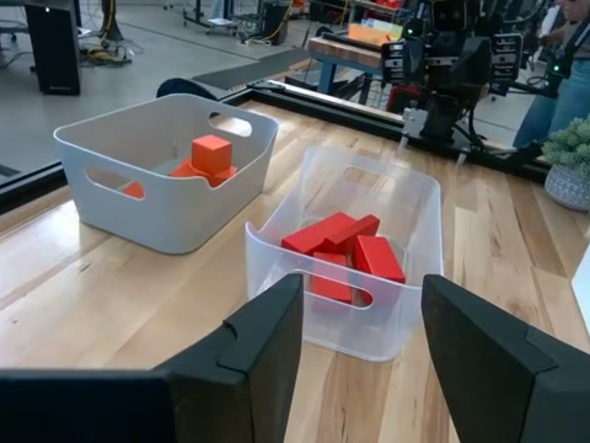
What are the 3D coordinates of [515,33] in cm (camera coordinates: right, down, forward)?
(29.2, -24.9, 50.0)

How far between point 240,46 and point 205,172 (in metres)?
4.91

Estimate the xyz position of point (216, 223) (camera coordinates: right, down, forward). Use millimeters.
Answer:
(-75, 2, 398)

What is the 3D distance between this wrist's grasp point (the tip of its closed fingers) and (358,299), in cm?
19.0

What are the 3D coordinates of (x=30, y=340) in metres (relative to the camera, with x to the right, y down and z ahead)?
(-0.171, 0.077, 0.273)

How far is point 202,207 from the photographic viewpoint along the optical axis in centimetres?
35.2

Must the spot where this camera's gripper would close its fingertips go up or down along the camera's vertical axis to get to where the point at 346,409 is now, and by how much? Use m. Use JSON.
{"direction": "down", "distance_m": 0.104}

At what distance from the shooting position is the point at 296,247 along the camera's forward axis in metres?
0.37

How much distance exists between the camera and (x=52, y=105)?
8.843 feet

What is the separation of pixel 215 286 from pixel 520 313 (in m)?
0.29

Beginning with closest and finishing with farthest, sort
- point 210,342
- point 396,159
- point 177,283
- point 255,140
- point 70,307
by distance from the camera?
1. point 210,342
2. point 70,307
3. point 177,283
4. point 255,140
5. point 396,159

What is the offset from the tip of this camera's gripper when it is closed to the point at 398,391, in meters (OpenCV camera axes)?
(0.053, 0.100, 0.166)

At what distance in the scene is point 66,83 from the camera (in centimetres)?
289.5

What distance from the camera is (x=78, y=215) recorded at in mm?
392

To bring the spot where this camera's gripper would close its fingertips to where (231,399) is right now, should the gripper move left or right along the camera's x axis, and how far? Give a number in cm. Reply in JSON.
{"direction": "left", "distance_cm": 2.8}

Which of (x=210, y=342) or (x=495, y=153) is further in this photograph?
(x=495, y=153)

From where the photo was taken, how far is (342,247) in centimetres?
38.1

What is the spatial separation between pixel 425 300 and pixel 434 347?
12 mm

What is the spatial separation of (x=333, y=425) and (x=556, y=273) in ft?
1.10

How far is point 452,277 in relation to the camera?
39.7 cm

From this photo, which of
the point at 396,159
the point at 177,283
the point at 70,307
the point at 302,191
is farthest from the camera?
the point at 396,159

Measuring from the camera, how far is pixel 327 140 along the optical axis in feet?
2.22

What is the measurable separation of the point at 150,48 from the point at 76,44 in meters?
1.57

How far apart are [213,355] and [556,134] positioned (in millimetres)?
711

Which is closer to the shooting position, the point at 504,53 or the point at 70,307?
the point at 70,307

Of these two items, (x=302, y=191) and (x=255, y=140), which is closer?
(x=302, y=191)

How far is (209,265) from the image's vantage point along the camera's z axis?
0.36 m
